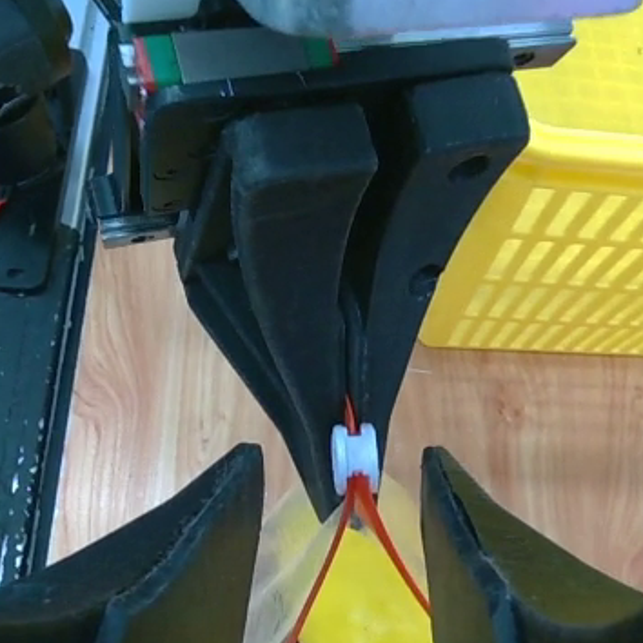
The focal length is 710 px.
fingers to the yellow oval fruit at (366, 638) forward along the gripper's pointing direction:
2 centimeters
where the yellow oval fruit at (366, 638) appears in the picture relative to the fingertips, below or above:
below
